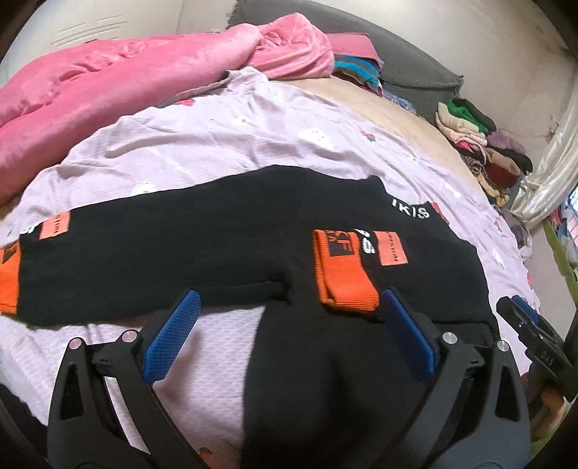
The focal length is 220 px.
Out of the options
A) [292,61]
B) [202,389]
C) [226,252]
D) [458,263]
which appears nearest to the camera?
[202,389]

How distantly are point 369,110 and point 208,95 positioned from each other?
71.1 centimetres

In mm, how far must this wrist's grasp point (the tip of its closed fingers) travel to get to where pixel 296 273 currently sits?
59

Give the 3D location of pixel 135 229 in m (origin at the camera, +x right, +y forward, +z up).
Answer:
(-0.140, 0.169, 0.000)

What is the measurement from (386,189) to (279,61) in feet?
2.264

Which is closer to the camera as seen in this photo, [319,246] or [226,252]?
[226,252]

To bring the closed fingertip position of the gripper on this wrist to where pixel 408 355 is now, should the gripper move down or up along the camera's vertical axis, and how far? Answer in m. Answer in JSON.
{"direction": "down", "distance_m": 0.018}

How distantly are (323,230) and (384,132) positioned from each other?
0.517 meters

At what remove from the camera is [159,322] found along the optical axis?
0.249 ft

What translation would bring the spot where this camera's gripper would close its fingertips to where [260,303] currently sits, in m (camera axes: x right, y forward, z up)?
(-0.023, 0.042, -0.025)

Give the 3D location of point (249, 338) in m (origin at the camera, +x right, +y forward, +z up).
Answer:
(-0.029, 0.149, -0.080)

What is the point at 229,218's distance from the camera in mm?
204

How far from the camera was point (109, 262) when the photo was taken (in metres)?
0.140

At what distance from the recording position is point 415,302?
211mm

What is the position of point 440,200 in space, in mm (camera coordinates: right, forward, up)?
(353, 428, 69)

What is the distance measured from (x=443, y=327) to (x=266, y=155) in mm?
313

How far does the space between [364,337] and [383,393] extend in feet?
0.188

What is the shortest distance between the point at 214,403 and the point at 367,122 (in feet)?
2.293

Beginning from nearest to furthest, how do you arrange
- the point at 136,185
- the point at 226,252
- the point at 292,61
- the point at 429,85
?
1. the point at 226,252
2. the point at 136,185
3. the point at 292,61
4. the point at 429,85

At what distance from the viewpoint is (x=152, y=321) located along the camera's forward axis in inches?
2.97

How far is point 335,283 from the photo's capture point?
0.635ft

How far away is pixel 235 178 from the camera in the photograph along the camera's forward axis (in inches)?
9.27

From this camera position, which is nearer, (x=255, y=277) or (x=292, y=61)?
(x=255, y=277)

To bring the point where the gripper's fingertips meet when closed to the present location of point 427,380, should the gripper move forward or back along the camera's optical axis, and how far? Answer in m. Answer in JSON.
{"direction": "back", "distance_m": 0.079}

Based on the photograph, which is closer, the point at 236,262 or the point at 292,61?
the point at 236,262

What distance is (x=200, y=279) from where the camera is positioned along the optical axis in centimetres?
15.1

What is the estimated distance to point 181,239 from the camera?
0.176 metres
